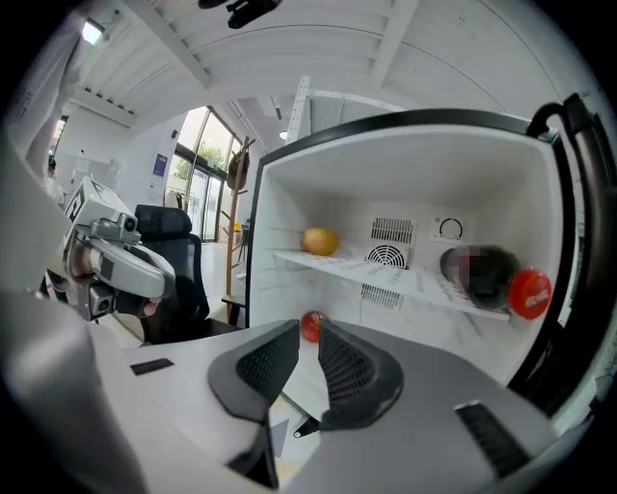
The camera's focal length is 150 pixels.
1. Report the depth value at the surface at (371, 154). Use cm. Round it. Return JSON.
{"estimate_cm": 15}
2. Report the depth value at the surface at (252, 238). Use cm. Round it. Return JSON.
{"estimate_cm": 26}
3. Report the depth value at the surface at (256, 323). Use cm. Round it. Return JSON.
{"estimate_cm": 28}
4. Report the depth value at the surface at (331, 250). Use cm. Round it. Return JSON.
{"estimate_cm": 30}
